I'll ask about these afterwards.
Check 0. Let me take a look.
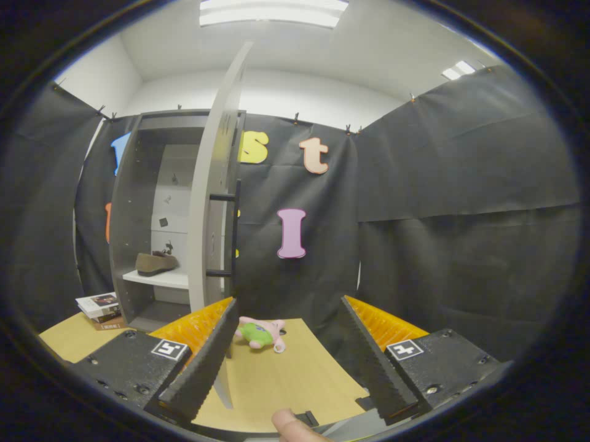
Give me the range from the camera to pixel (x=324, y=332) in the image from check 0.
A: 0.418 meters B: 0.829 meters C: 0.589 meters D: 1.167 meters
D
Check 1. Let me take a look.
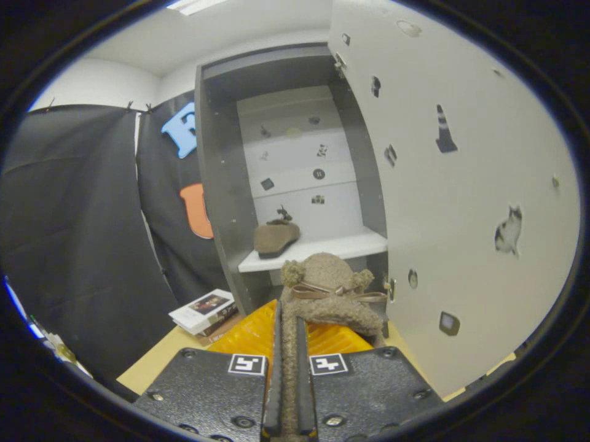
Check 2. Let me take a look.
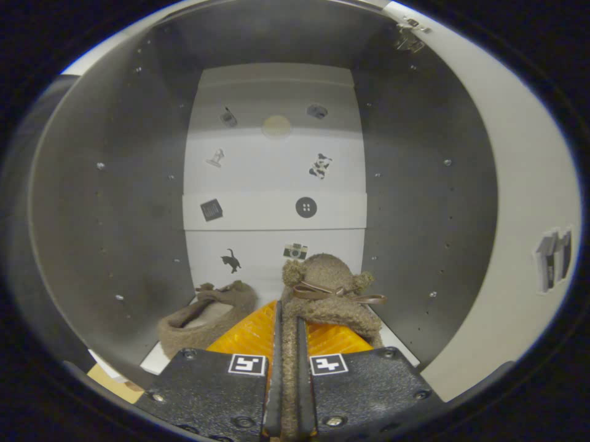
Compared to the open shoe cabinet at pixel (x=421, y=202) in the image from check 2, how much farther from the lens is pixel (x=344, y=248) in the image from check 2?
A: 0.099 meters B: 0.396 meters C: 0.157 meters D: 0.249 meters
C
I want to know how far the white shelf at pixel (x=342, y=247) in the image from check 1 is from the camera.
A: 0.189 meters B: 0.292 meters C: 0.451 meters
C
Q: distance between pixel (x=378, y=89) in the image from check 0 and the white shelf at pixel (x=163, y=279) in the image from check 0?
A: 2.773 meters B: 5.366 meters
A
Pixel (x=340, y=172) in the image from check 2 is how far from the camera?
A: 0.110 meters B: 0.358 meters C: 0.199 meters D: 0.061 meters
B
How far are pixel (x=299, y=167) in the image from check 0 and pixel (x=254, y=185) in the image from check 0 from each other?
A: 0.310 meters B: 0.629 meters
A
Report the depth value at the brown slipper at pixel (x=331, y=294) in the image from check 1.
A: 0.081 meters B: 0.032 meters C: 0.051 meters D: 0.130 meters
D
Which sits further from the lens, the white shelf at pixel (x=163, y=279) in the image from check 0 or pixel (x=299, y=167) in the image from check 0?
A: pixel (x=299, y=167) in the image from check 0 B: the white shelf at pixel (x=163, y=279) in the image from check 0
A
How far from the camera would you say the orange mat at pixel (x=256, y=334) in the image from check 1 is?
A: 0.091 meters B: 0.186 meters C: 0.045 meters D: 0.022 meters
A
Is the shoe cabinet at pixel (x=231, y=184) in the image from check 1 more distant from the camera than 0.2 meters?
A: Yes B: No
A
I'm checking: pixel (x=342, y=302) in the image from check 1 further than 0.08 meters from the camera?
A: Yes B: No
A
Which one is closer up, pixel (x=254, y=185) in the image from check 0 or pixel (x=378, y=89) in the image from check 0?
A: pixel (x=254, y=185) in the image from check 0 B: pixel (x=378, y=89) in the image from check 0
A
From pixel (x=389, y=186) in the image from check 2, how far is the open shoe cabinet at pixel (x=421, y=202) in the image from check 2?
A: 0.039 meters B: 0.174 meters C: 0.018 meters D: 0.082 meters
D
